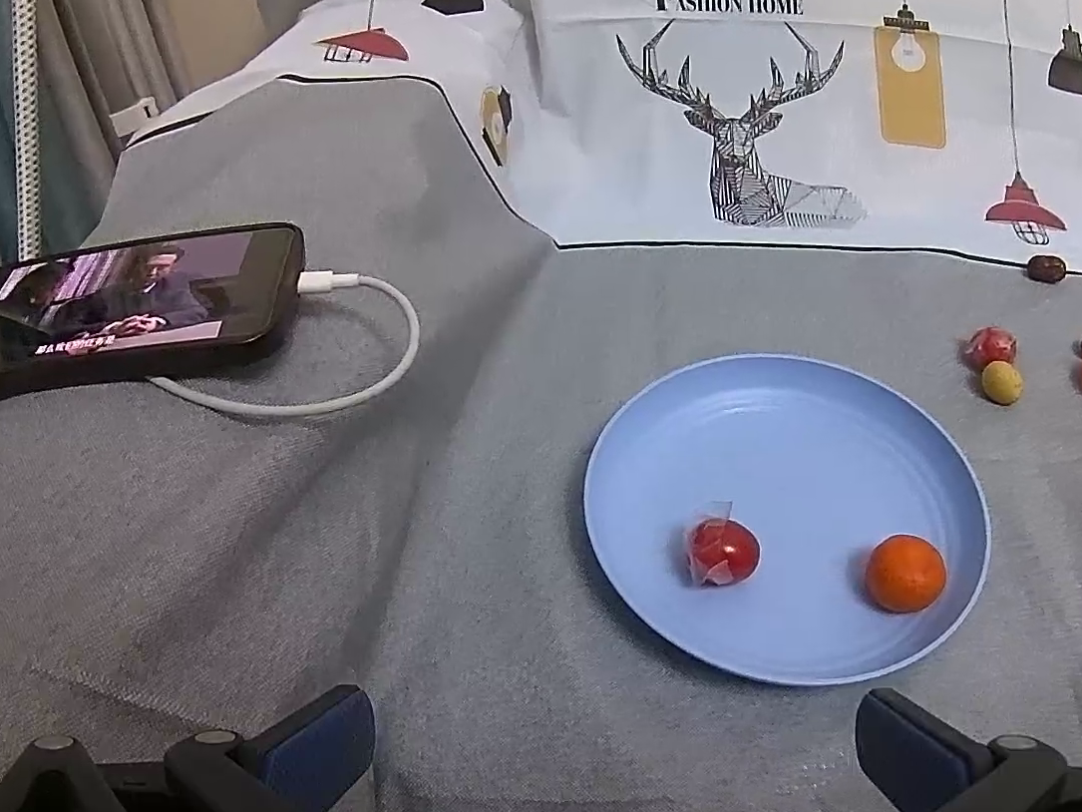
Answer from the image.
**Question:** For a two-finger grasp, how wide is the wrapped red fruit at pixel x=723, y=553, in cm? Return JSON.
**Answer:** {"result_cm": 3.4}

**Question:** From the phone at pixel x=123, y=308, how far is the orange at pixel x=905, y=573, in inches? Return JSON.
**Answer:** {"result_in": 13.3}

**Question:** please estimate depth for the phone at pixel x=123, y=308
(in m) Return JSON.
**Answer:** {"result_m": 0.219}

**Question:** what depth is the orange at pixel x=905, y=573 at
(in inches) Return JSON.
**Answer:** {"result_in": 12.4}

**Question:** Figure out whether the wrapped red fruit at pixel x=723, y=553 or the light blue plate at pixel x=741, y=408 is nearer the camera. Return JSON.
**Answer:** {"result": "wrapped red fruit"}

